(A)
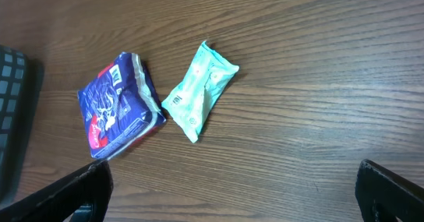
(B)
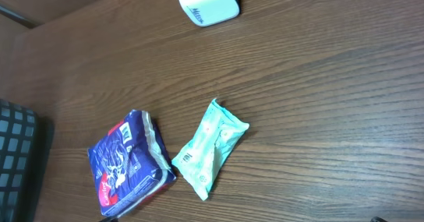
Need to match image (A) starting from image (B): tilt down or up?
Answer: Down.
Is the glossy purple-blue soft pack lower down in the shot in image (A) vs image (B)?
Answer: No.
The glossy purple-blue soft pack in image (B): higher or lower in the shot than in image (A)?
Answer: Lower.
